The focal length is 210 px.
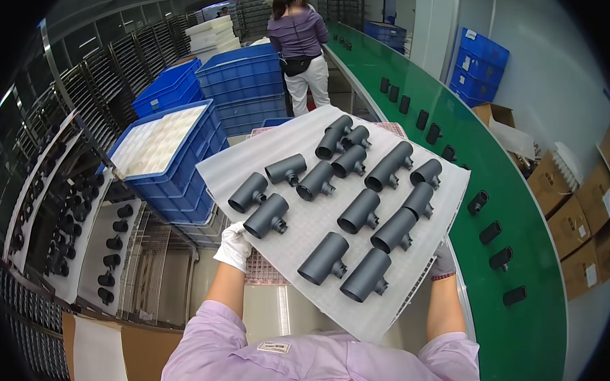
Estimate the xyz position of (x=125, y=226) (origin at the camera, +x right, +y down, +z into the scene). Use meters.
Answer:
(-0.902, 0.158, 0.751)

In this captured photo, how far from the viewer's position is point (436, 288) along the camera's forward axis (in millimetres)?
368

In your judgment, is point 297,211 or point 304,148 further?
point 304,148

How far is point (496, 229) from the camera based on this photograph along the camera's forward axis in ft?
1.680

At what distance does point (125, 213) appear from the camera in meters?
0.776

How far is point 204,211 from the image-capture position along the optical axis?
1.075 m

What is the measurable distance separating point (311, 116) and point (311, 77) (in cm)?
99.4

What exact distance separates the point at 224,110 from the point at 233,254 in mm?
1909

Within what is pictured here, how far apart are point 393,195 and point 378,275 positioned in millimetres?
227

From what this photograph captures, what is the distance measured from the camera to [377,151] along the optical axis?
614 mm

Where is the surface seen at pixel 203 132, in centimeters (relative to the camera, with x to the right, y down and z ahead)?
(-56.1, -33.2, 104.0)

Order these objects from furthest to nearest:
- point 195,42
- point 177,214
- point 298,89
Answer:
1. point 195,42
2. point 298,89
3. point 177,214

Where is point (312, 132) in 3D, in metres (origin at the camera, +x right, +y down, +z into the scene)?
(0.023, -0.189, 0.661)

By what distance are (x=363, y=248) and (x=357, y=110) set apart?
129.8 centimetres

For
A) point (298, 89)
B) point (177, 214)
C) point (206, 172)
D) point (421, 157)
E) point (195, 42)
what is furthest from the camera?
point (195, 42)

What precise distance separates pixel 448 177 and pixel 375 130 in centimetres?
29.3

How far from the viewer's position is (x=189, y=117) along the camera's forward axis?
1.017 metres

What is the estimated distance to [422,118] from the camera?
3.011ft

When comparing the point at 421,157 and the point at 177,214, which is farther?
the point at 177,214

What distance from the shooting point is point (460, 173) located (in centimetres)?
51.5

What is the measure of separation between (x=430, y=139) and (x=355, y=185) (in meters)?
0.628

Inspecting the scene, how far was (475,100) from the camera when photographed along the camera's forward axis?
1654 millimetres

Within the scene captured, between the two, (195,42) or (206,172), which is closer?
(206,172)
